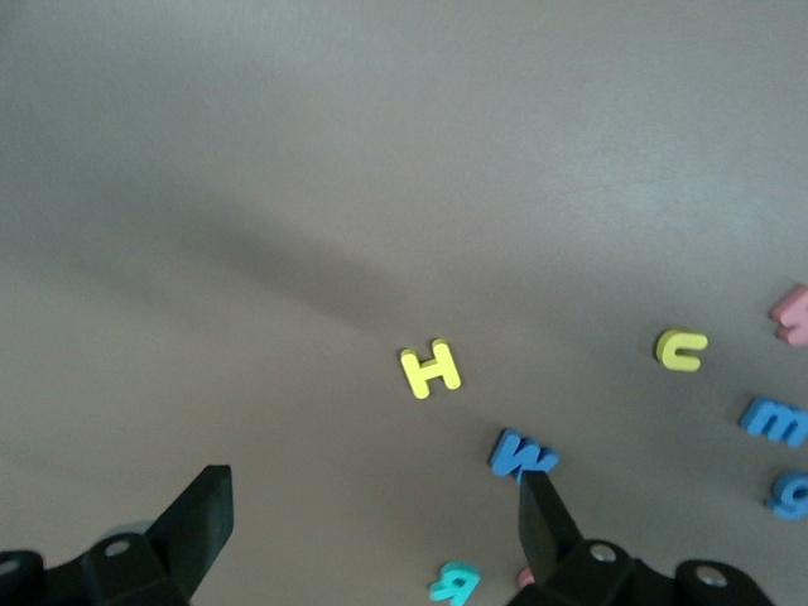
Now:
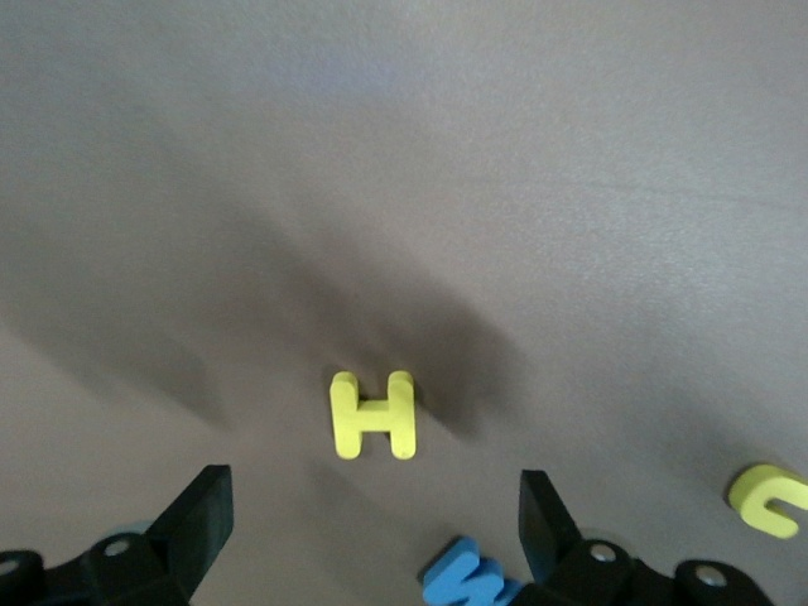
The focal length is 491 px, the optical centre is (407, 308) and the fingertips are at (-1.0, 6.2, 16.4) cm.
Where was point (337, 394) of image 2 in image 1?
[406, 362]
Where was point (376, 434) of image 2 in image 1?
[434, 379]
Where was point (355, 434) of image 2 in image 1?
[422, 383]
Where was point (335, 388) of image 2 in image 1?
[404, 358]
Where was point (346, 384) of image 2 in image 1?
[411, 355]
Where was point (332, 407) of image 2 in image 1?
[406, 370]
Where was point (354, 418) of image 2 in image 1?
[419, 373]
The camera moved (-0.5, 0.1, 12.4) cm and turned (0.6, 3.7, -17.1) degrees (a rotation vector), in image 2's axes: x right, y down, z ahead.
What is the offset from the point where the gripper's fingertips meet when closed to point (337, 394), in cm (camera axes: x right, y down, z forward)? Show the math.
Match in image 1: (406, 362)
Lens distortion: small
With the camera's turn undone = (406, 362) rotated by (-0.6, -3.7, 17.1) degrees = (358, 360)
Shift in y = 360 - 394 = -34 px
Pixels from centre = 360 - 308 = 52 px
Depth = (focal length * move down - pixels from centre * move ahead) / shift = (491 * 0.1 - 52 * 12.4) / (-34) = (49.1 - 644.8) / (-34) = -595.7 / (-34) = 17.5 cm
Right of the camera = (x - centre x) * depth / focal length = (337 - 407) * 17.5 / 491 = -2.5 cm
Down from the camera = (y - centre y) * depth / focal length = (394 - 308) * 17.5 / 491 = 3.1 cm
Offset = (right, down, depth) - fingertips = (-2.5, 3.1, 17.5) - (-1.0, 6.2, 16.4) = (-1.5, -3.1, 1.1) cm
Is that point where the fingertips would close? no
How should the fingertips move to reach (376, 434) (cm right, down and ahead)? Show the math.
Match in image 1: (434, 379)
Lens distortion: small
With the camera's turn undone = (434, 379) rotated by (-0.6, -3.7, 17.1) degrees = (380, 384)
Shift in y = 384 - 434 = -50 px
Pixels from centre = 384 - 308 = 76 px
Depth = (focal length * move down - pixels from centre * move ahead) / shift = (491 * 0.1 - 76 * 12.4) / (-50) = (49.1 - 942.4) / (-50) = -893.3 / (-50) = 17.9 cm
Right of the camera = (x - centre x) * depth / focal length = (376 - 407) * 17.9 / 491 = -1.1 cm
Down from the camera = (y - centre y) * depth / focal length = (434 - 308) * 17.9 / 491 = 4.6 cm
Offset = (right, down, depth) - fingertips = (-1.1, 4.6, 17.9) - (-1.0, 6.2, 16.4) = (-0.1, -1.6, 1.5) cm
Is that point where the fingertips would close? no
